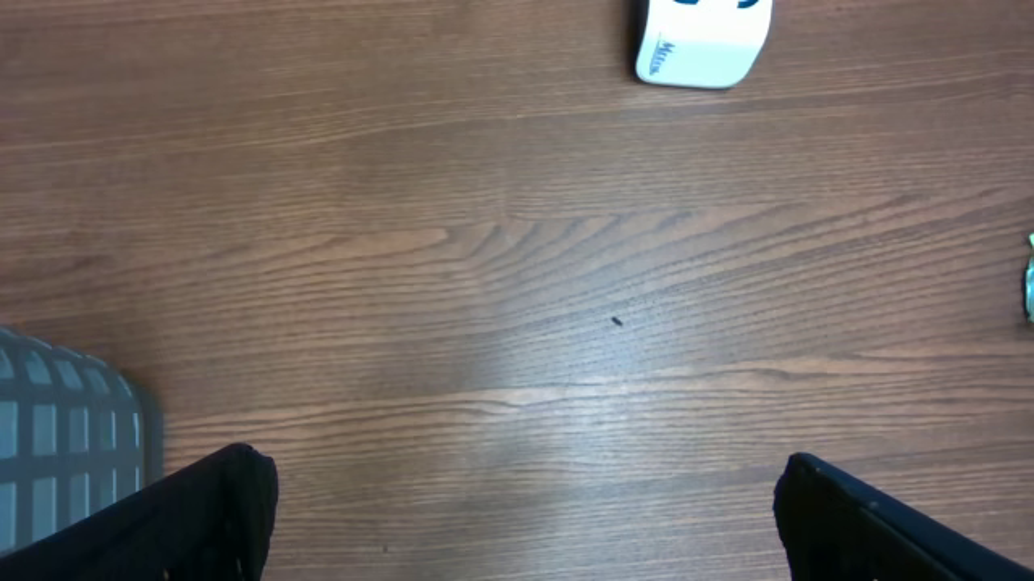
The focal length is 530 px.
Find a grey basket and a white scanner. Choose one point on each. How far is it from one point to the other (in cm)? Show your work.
Grey basket: pixel (81, 420), depth: about 26.1 cm
White scanner: pixel (705, 34), depth: about 38.1 cm
Difference across the image: about 43.6 cm
Depth difference = 38.1 - 26.1 = 12.0 cm
Distance = sqrt(difference across the image^2 + depth difference^2) = sqrt(43.6^2 + 12.0^2) = 45.2 cm
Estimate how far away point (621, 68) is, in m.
0.435
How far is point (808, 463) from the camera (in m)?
0.088
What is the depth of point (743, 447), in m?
0.363
